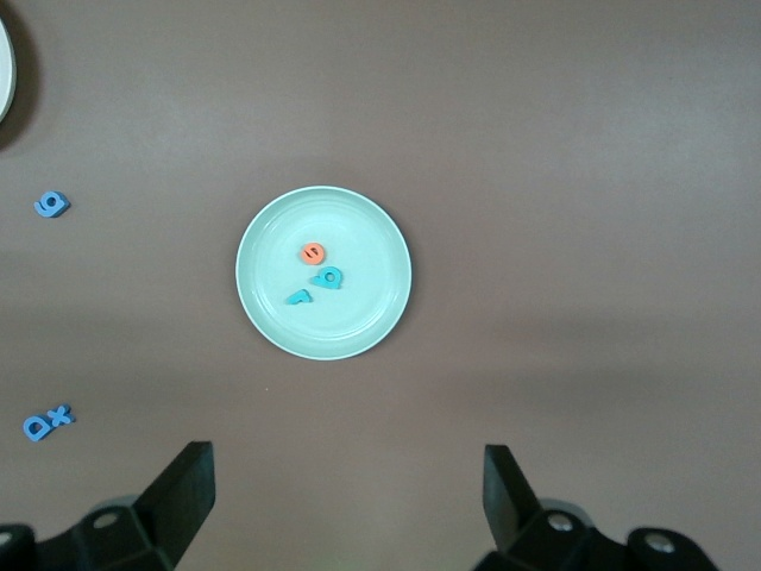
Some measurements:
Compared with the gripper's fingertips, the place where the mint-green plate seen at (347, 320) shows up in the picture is higher.
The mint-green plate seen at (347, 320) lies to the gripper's left.
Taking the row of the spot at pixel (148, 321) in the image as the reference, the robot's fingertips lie below it.
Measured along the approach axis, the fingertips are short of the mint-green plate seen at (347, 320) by 15.1 in.
